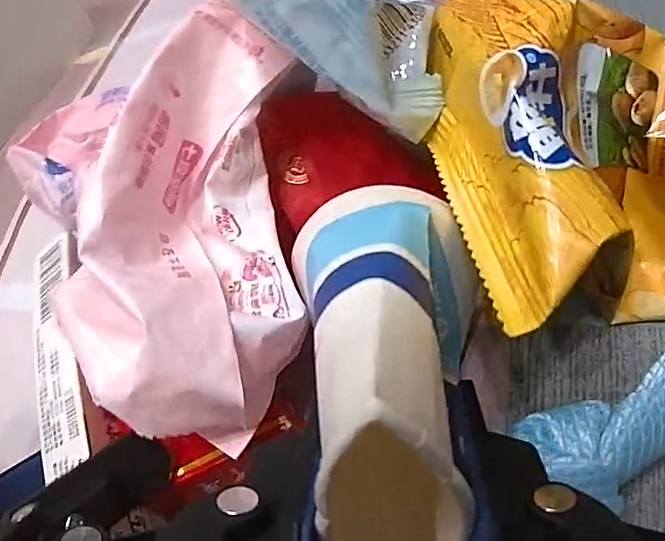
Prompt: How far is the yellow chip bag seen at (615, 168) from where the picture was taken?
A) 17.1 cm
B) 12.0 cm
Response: B

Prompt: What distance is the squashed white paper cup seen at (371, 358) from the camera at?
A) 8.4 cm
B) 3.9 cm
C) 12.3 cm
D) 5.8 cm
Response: A

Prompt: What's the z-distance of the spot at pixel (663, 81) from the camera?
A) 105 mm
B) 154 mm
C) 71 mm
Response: A

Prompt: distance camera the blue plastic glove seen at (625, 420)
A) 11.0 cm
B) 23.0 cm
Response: A

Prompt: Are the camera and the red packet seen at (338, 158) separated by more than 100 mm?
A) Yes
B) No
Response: A

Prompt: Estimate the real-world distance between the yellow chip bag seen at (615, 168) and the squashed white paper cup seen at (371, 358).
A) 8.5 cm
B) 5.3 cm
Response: A

